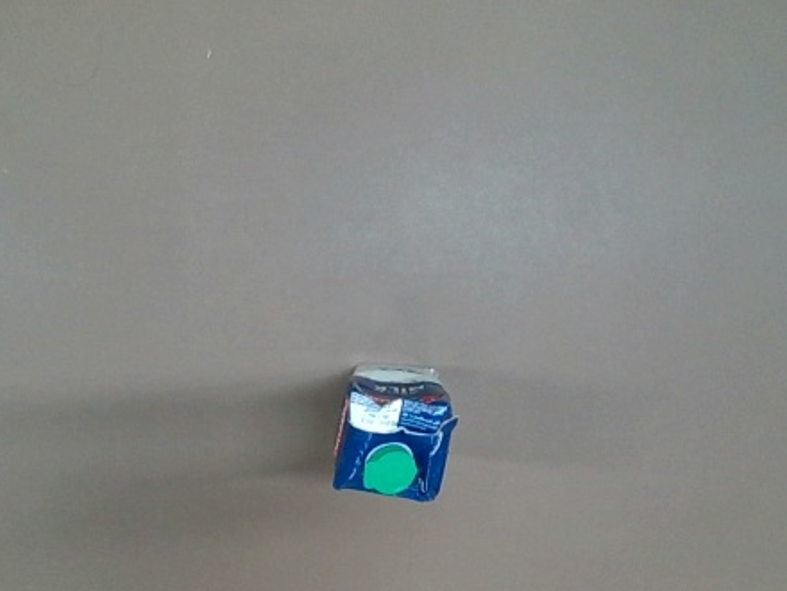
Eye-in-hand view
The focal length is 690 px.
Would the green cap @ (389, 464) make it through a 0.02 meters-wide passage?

Nope

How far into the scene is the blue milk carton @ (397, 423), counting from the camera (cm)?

43.2 centimeters

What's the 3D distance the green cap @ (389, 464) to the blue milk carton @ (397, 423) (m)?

0.026 meters

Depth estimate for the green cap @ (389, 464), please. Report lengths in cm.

43.3 centimeters

